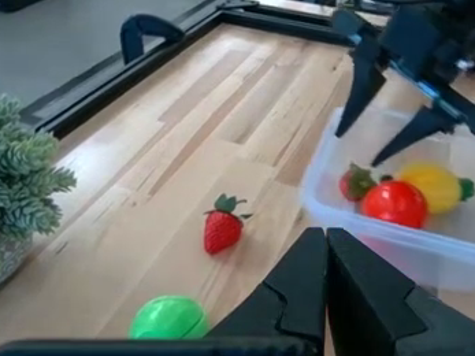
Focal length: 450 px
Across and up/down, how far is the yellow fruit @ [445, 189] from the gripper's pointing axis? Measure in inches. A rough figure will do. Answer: Right: 5 inches, then down: 4 inches
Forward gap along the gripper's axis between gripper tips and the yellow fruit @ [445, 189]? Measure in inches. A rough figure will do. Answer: 11 inches
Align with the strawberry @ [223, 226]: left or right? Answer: Left
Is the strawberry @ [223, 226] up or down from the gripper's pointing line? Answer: Down
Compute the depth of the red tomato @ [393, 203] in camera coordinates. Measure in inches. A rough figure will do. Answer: 15 inches
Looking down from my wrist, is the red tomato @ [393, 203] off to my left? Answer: No
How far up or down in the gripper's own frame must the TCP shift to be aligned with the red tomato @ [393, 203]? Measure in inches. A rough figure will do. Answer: Down: 4 inches
